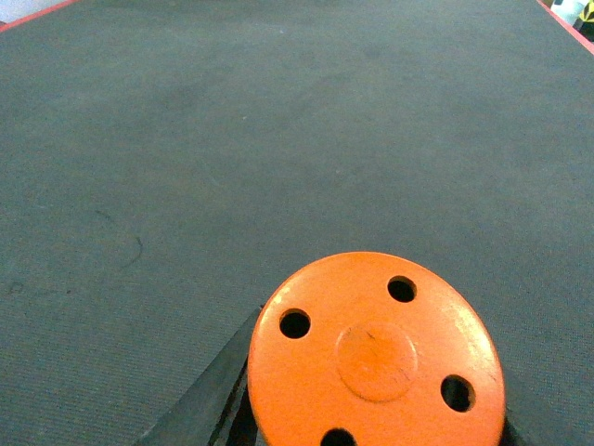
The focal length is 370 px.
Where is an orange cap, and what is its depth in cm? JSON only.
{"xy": [376, 357], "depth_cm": 6.6}
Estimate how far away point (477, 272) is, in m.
0.320
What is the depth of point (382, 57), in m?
0.713
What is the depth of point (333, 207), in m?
0.382
